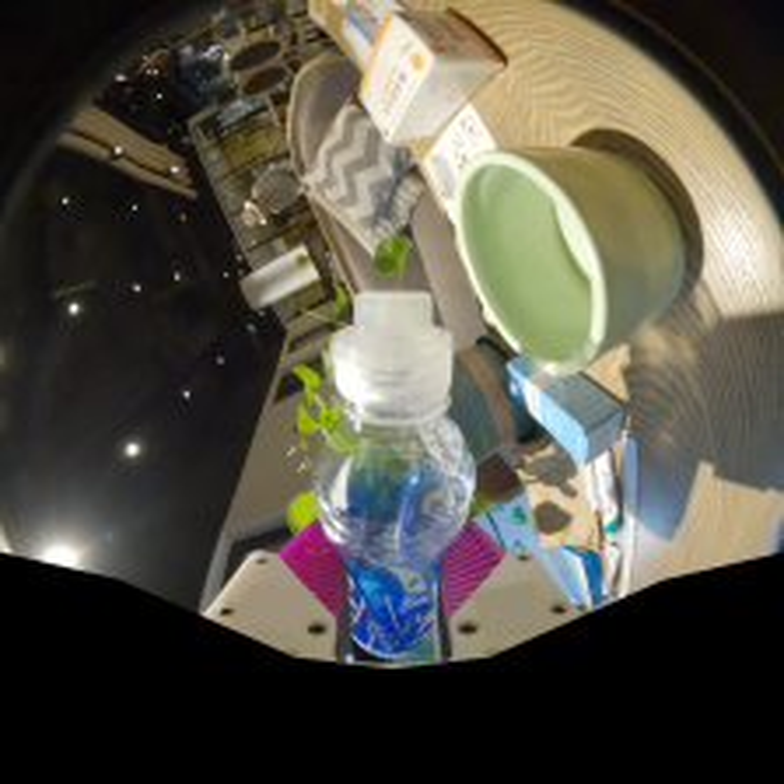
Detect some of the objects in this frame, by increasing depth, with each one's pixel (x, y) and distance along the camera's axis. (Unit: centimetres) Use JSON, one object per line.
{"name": "light green bowl", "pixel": [568, 253], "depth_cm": 15.0}
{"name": "blue box", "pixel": [579, 414], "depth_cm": 18.6}
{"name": "white card", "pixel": [463, 138], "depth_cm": 18.8}
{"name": "blue box", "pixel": [582, 568], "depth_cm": 26.4}
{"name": "gray zigzag pillow", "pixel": [355, 176], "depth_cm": 82.9}

